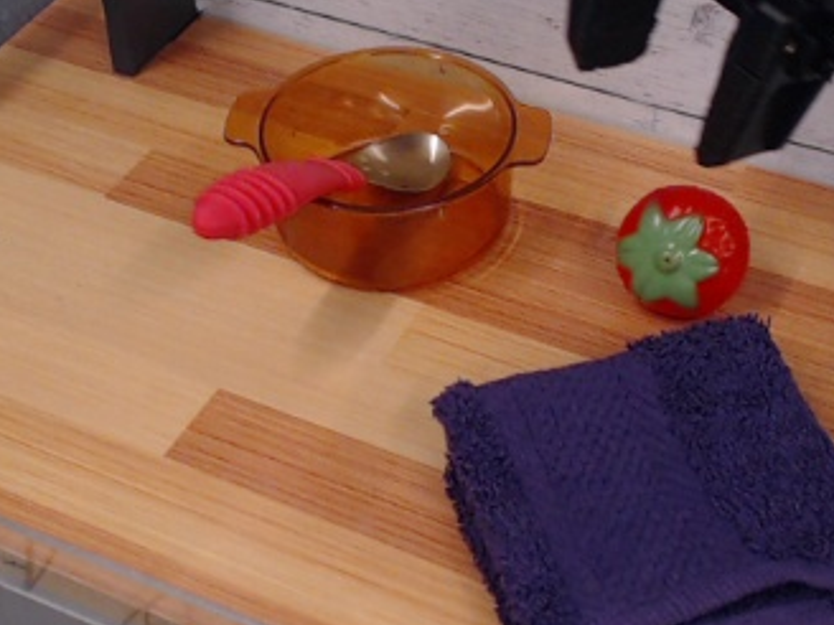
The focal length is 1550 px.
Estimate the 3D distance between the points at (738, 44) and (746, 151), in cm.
3.7
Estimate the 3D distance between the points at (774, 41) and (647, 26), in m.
0.077
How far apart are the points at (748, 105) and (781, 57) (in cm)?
1.6
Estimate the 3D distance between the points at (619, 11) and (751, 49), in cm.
6.3
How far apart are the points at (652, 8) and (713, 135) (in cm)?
5.8
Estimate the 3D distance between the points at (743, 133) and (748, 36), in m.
0.026
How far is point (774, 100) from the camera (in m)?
0.404
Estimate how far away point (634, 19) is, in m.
0.440
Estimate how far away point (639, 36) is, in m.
0.446
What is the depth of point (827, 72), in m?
0.376
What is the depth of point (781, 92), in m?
0.403
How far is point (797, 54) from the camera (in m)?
0.380
